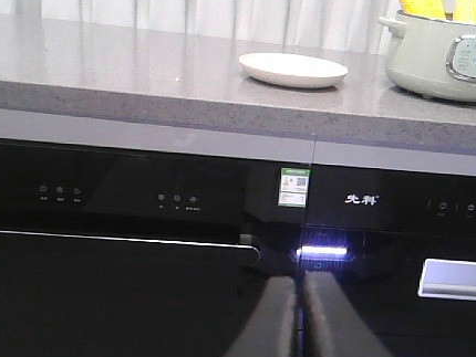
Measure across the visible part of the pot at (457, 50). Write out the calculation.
Physical span ≈ 12.6 cm
Edge pixels: (453, 100), (460, 23)
Span in the image = √((460 − 453)² + (100 − 23)²) = 77 px
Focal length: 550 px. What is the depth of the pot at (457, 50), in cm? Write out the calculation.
Depth = focal length × physical span ÷ span in the image = 550 × 12.6 ÷ 77 = 90.0 cm
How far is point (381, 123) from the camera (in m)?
0.832
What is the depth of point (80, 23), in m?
1.345
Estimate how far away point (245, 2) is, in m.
1.388
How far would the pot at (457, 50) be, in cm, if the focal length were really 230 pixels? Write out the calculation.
Depth = focal length × physical span ÷ span in the image = 230 × 12.6 ÷ 77 = 37.6 cm
